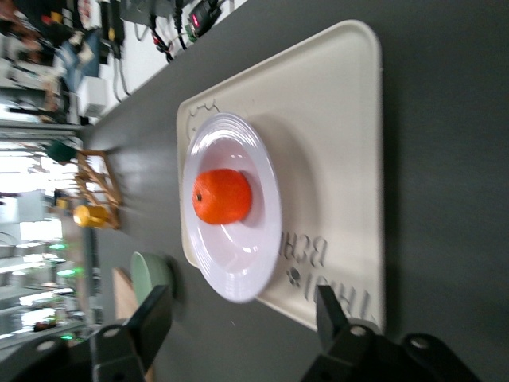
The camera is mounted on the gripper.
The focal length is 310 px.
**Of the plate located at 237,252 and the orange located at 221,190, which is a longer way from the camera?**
The plate is the more distant one.

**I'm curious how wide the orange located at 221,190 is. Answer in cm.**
Close to 6.9 centimetres.

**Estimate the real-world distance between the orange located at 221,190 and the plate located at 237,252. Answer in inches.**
Best guess: 4.3 inches.

